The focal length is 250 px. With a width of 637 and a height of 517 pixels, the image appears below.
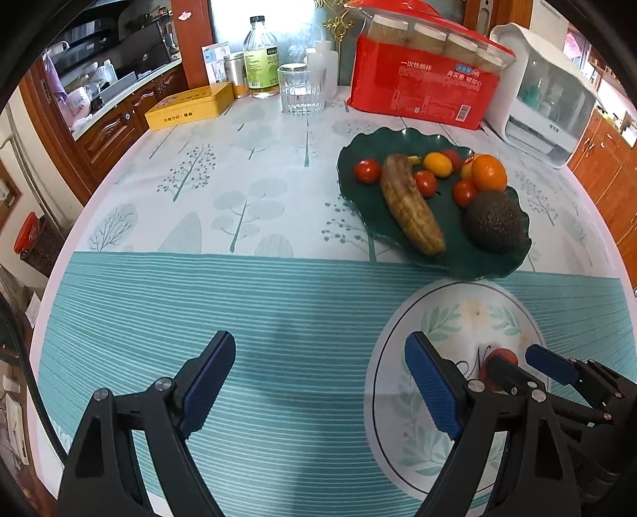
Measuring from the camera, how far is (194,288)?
0.198 m

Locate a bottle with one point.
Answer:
(261, 59)

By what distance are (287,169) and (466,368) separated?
281 mm

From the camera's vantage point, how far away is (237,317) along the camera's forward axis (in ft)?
0.608

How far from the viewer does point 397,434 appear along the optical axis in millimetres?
139

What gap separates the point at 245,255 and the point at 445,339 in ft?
0.614

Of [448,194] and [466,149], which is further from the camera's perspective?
[466,149]

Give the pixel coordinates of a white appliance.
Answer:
(546,103)

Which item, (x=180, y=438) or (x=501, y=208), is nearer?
(x=180, y=438)

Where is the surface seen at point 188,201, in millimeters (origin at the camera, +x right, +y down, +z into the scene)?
(-153, -81, 254)

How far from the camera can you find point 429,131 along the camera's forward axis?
0.350 metres

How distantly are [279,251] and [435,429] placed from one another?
0.651ft

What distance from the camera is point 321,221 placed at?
234mm

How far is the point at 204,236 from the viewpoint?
8.92 inches

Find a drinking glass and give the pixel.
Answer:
(299, 89)

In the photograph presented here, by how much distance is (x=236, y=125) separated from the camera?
35.2cm

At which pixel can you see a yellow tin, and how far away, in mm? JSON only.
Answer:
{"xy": [190, 105], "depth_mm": 350}

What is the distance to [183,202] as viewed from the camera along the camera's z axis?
254 mm

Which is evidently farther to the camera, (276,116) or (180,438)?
(276,116)

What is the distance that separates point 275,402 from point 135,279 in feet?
0.604

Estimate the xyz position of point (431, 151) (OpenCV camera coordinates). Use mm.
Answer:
(161, -167, 289)
